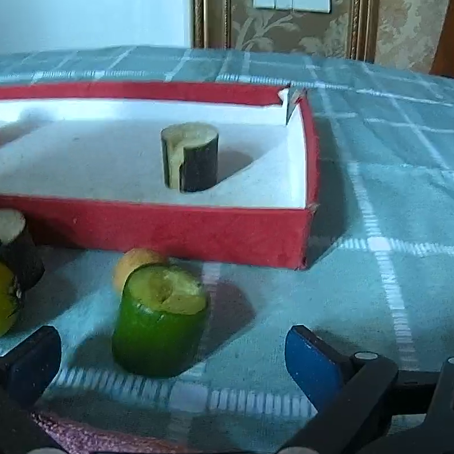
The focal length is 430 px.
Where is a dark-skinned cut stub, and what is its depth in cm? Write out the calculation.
Position in the image: (190, 157)
Edges: (189, 122), (189, 192)
Size in pixels = 192 − 122 = 70 px
True size ≈ 4.5 cm
Depth = focal length × true size / size in pixels = 430 × 4.5 / 70 = 27.6 cm
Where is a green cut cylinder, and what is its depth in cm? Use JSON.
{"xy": [159, 328], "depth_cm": 14.7}
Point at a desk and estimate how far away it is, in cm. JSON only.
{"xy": [436, 262], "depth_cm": 20.6}
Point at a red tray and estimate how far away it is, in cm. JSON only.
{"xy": [86, 224], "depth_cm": 20.8}
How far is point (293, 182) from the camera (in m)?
0.271
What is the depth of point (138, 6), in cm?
86.7
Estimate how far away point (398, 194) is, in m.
0.265
